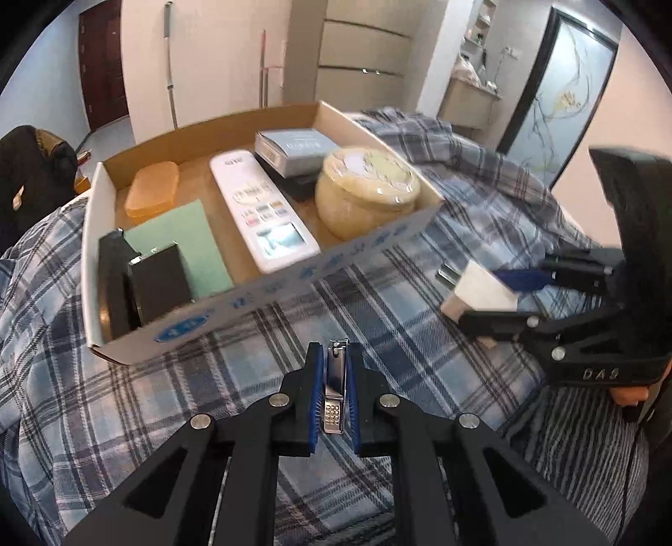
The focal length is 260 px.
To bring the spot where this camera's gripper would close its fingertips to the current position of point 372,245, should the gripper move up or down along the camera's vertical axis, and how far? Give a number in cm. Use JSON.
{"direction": "up", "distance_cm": 5.9}

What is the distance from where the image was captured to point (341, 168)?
0.156 m

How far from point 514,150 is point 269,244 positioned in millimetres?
2717

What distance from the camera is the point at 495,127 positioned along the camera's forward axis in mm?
1758

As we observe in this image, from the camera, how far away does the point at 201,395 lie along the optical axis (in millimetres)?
112

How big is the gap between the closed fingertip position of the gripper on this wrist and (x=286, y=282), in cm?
4.4

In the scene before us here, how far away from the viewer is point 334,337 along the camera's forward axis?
0.144 metres

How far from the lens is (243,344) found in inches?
5.24

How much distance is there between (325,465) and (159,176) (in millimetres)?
234

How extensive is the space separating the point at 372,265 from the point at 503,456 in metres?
0.146

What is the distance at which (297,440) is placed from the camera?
0.218 ft

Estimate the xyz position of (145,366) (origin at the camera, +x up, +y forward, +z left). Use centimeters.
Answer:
(-4.8, 11.2, 10.9)

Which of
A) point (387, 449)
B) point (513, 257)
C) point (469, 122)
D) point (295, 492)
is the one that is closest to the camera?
point (387, 449)

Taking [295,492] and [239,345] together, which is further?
[239,345]

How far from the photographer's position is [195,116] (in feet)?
3.586

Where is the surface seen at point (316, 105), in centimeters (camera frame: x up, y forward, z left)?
(19.6, 23.5, 2.2)

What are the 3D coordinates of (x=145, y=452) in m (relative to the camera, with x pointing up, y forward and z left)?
(-0.089, 0.085, 0.100)

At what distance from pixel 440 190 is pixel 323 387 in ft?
0.791

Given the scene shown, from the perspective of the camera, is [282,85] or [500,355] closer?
[500,355]

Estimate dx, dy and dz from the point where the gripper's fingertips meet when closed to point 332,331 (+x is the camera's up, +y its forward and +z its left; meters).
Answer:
(0.007, 0.015, 0.001)

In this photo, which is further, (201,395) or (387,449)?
(201,395)

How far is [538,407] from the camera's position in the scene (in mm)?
114

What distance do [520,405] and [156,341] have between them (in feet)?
0.731

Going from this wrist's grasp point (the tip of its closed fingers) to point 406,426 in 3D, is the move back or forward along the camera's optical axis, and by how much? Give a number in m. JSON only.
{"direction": "back", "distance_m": 0.064}

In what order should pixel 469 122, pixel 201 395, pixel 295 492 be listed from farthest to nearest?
1. pixel 469 122
2. pixel 201 395
3. pixel 295 492

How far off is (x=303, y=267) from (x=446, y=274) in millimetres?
115

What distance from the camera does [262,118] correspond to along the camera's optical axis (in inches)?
8.50
